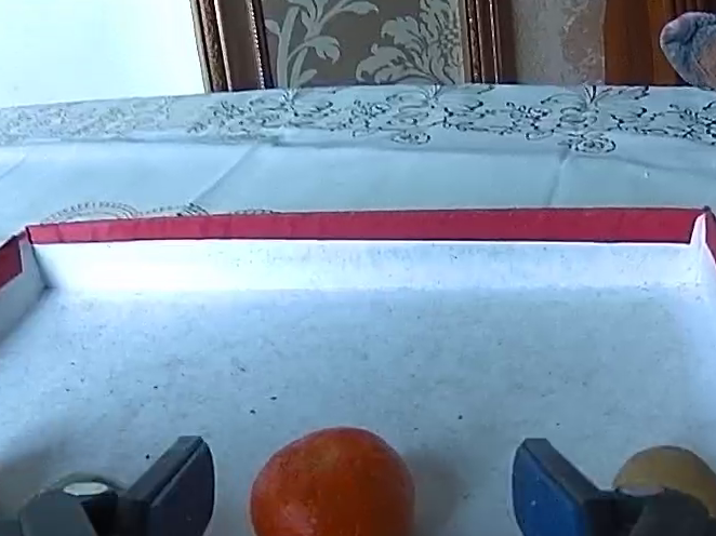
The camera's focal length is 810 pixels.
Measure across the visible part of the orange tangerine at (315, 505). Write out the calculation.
Real size ≈ 4.4 cm
Endpoints: (249, 505), (414, 505)
Apparent size = 414 - 249 = 165 px
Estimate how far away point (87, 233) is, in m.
0.37
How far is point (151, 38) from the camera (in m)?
0.94
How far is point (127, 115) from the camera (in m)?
0.68
